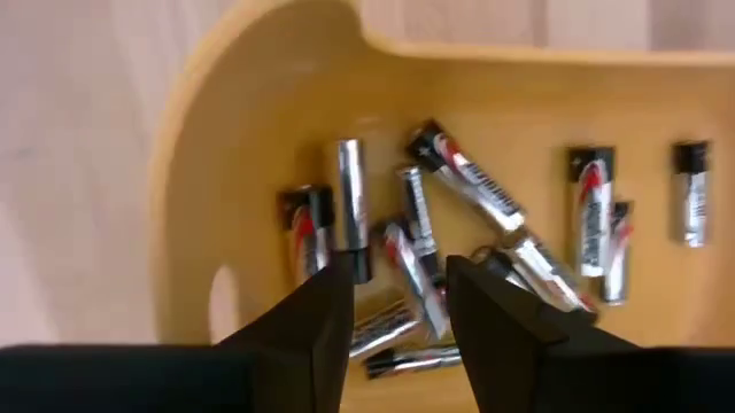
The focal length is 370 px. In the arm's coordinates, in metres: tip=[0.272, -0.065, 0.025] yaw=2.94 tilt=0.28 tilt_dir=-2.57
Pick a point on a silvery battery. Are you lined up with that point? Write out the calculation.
Silvery battery: at (613, 294)
Going straight down, the gripper lands at: (387, 256)
Gap right in the image: about 0.094 m
Gap up in the image: about -0.021 m
Image right, in the arm's axes = (cos(yaw), sin(yaw)) = (cos(2.94), sin(2.94)) = (-0.980, 0.200)
Image up, in the arm's axes = (-sin(yaw), cos(yaw)) = (-0.200, -0.980)
Move = gap right * image right + gap up * image up = 0.094 * (-0.980, 0.200) + (-0.021) * (-0.200, -0.980) = (-0.088, 0.039) m
Target = tip + move = (0.272, -0.065) + (-0.088, 0.039) = (0.184, -0.026) m
Length of the move = sqrt((-0.088)^2 + 0.039^2) = 0.096 m
Lined up (within 0.02 m)? 0.096 >= 0.02, so no
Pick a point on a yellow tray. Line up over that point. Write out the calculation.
Yellow tray: at (552, 103)
Going straight down, the gripper lands at: (387, 256)
Gap right in the image: about 0.066 m
Gap up in the image: about 0.054 m
Image right, in the arm's axes = (cos(yaw), sin(yaw)) = (cos(2.94), sin(2.94)) = (-0.980, 0.200)
Image up, in the arm's axes = (-sin(yaw), cos(yaw)) = (-0.200, -0.980)
Move = gap right * image right + gap up * image up = 0.066 * (-0.980, 0.200) + 0.054 * (-0.200, -0.980) = (-0.075, -0.040) m
Target = tip + move = (0.272, -0.065) + (-0.075, -0.040) = (0.197, -0.105) m
Length of the move = sqrt((-0.075)^2 + (-0.040)^2) = 0.085 m
Already lined up (within 0.02 m)? 0.085 >= 0.02, so no
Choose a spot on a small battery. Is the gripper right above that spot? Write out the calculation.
Small battery: at (307, 205)
Going straight down, the gripper lands at: (387, 256)
Gap right in the image: about -0.026 m
Gap up in the image: about 0.018 m
Image right, in the arm's axes = (cos(yaw), sin(yaw)) = (cos(2.94), sin(2.94)) = (-0.980, 0.200)
Image up, in the arm's axes = (-sin(yaw), cos(yaw)) = (-0.200, -0.980)
Move = gap right * image right + gap up * image up = -0.026 * (-0.980, 0.200) + 0.018 * (-0.200, -0.980) = (0.022, -0.023) m
Target = tip + move = (0.272, -0.065) + (0.022, -0.023) = (0.294, -0.088) m
Length of the move = sqrt(0.022^2 + (-0.023)^2) = 0.032 m
Lined up (within 0.02 m)? 0.032 >= 0.02, so no
